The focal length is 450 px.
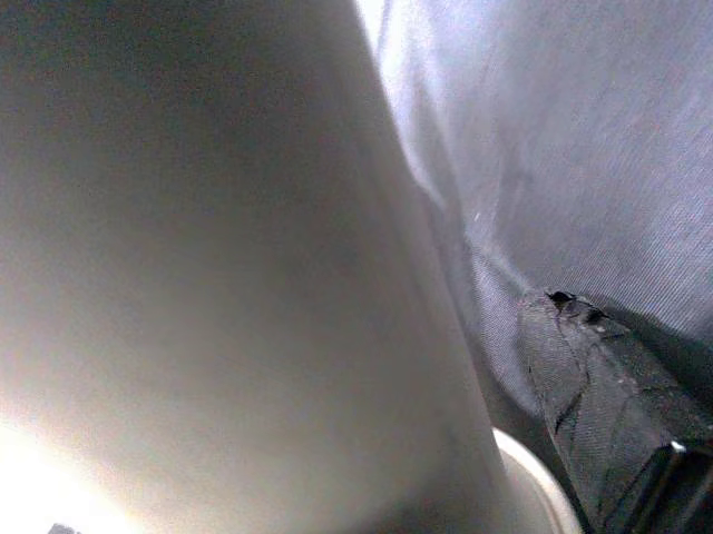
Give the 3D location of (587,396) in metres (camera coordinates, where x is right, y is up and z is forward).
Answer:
(0.038, -0.022, 0.073)

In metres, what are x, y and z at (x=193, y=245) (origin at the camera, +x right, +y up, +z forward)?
(-0.024, 0.002, 0.068)

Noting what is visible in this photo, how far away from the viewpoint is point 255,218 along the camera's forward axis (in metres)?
0.07

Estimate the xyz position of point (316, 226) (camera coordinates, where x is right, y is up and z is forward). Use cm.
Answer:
(-0.6, 0.6, 7.1)

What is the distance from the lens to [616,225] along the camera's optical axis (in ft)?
0.31

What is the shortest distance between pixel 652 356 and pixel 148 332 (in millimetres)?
79

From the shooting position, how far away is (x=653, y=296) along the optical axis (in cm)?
8.8

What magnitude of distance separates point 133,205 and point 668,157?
0.09 m

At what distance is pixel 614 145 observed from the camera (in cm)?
9.3

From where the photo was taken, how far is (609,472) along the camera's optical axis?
0.07 metres

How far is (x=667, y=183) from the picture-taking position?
0.275 ft

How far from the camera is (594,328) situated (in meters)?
0.08

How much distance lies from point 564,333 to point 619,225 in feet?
0.10

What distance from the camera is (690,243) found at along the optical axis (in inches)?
3.22

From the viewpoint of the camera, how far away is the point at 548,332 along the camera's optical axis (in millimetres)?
83

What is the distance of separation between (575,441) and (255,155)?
0.07m

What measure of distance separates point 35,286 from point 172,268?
0.02 metres
